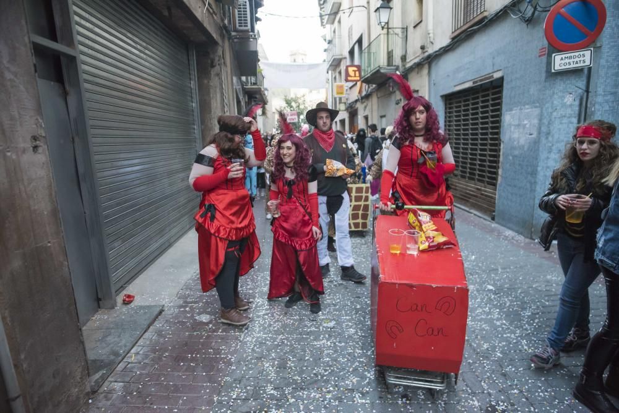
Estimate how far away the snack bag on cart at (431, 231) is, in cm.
265.0
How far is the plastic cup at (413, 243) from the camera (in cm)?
270.9
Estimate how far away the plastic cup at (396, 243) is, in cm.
272.9
